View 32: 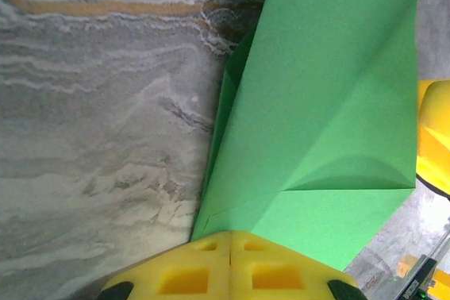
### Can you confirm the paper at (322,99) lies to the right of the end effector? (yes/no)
Yes

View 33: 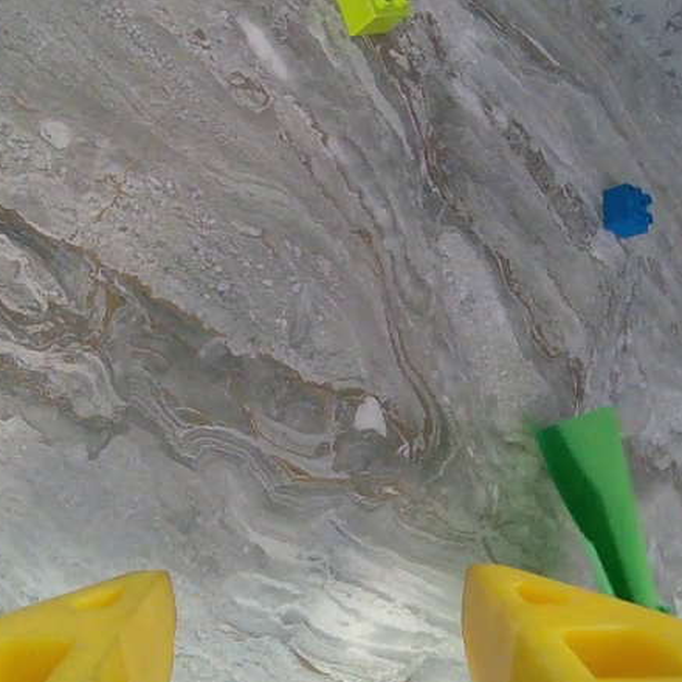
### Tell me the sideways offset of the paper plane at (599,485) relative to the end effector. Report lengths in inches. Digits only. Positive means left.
-7.1

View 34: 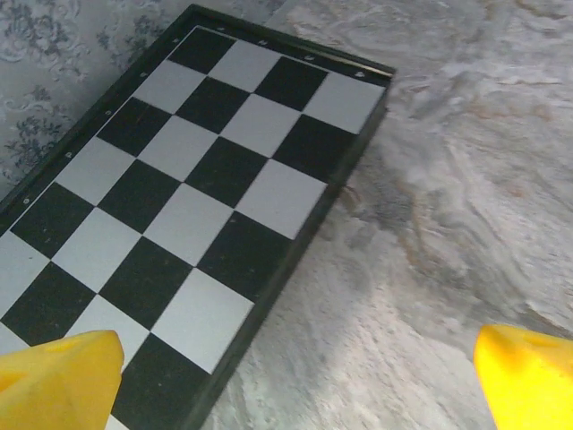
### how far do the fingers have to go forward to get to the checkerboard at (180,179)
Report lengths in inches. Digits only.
5.5

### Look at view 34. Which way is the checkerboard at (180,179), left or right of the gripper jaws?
left

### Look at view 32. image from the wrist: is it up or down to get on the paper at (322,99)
up

